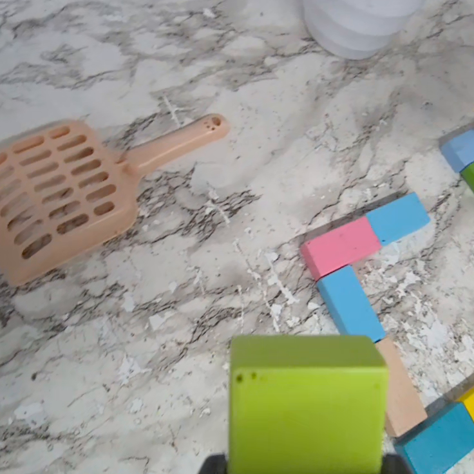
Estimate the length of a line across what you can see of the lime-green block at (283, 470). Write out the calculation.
Actual size ≈ 2.9 cm
Edge pixels: (228, 469), (378, 472)
Size in the image = √((378 - 228)² + (472 - 469)²) = 150 px
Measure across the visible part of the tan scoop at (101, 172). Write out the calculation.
Actual size ≈ 8.4 cm
Edge pixels: (75, 120), (129, 227)
Size in the image = √((129 - 75)² + (227 - 120)²) = 120 px
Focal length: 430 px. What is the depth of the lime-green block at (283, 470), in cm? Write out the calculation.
Depth = focal length · actual size / size in the image = 430 · 2.9 / 150 = 8.3 cm
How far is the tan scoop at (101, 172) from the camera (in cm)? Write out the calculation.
Depth = focal length · actual size / size in the image = 430 · 8.4 / 120 = 30.1 cm
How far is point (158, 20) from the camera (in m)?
0.399
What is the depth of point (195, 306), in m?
0.315
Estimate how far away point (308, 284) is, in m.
0.344
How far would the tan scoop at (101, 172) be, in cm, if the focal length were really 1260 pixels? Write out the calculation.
Depth = focal length · actual size / size in the image = 1260 · 8.4 / 120 = 88.2 cm
